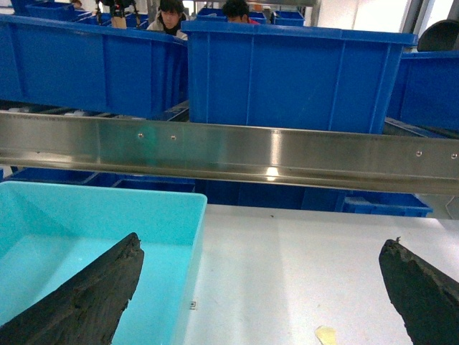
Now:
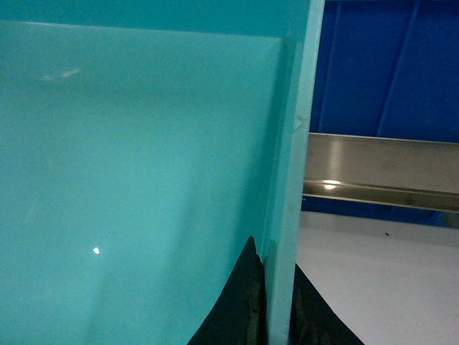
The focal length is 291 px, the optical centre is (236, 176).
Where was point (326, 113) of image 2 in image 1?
[218, 106]
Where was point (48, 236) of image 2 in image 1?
out of view
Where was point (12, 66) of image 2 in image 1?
out of view
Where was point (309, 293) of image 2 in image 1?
on the gripper
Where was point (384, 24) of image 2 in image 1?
[245, 44]
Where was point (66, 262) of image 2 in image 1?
out of view
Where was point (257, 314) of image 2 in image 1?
on the gripper
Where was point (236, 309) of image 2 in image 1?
on the gripper
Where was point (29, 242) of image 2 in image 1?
out of view
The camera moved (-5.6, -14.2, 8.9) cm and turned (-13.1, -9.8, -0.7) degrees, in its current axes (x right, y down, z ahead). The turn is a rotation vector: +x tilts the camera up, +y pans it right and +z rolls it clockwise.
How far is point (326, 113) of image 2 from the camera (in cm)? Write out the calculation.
In image 1: (218, 106)
Lens distortion: small
With the camera's turn undone = (218, 106) rotated by (13.1, 9.8, 0.7) degrees = (270, 30)
Parallax in y = 30 - 113 = -83 px
Pixels from centre = 30 - 176 = -146 px
Depth = (focal length * move down - pixels from centre * move ahead) / parallax = (291 * (-14.2) - (-146) * 8.9) / (-83) = (-4132.2 - (-1299.4)) / (-83) = -2832.8 / (-83) = 34.1 cm
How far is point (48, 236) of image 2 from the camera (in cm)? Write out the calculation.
In image 1: out of view, so can't triangulate
Estimated depth: about 17.2 cm
